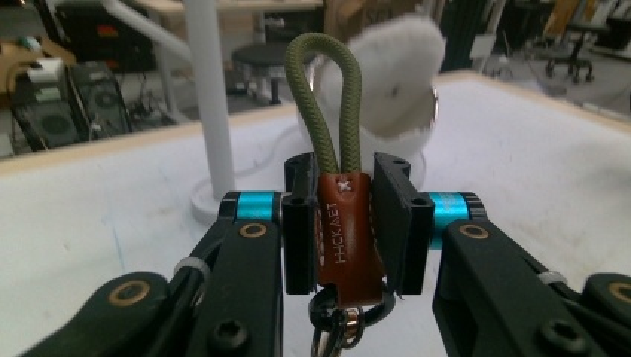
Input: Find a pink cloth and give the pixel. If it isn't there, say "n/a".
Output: n/a
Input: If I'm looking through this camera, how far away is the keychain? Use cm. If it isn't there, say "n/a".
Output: 9.5 centimetres.
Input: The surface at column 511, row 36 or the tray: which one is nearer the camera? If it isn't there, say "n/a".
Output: n/a
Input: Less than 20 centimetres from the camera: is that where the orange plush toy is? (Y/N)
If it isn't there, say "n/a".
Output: n/a
